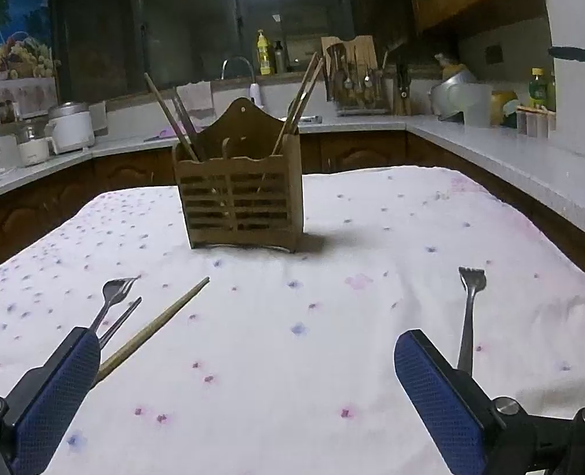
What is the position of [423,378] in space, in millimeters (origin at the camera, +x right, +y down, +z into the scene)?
(38, 40, 92)

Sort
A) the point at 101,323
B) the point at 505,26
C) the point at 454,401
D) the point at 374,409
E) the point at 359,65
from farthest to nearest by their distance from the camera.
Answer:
the point at 359,65 > the point at 505,26 > the point at 101,323 > the point at 374,409 > the point at 454,401

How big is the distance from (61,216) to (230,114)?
1220mm

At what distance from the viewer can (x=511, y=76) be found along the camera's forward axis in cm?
125.9

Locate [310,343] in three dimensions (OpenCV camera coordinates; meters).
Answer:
(0.015, 0.082, 0.268)

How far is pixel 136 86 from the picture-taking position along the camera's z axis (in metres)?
2.01

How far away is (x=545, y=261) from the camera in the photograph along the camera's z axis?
0.34 metres

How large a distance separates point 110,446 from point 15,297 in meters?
0.29

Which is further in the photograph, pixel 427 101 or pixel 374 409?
pixel 427 101

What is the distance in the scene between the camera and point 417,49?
1787 millimetres

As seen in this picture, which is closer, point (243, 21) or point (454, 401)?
point (454, 401)

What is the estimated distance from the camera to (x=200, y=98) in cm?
185.5

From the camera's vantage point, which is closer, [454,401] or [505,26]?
[454,401]

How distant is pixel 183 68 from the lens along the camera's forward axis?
1964 millimetres

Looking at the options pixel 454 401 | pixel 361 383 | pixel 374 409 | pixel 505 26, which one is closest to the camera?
pixel 454 401

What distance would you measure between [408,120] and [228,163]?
1246 mm

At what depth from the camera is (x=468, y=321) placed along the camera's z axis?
270 millimetres

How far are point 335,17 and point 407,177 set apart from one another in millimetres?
1622

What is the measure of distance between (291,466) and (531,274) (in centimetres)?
30.7

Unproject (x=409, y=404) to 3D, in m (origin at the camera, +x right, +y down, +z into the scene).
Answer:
(0.077, 0.105, 0.200)

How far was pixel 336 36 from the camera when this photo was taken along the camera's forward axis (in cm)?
182.2

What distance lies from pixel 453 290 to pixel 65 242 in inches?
21.66

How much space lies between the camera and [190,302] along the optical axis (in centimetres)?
33.1
